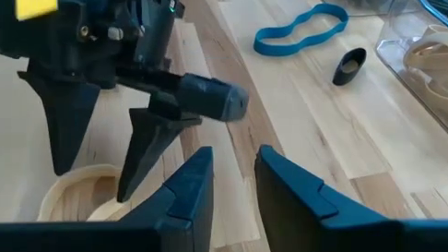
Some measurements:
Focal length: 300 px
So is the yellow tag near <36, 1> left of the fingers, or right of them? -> left
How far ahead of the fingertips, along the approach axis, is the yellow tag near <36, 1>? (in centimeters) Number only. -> 4.6
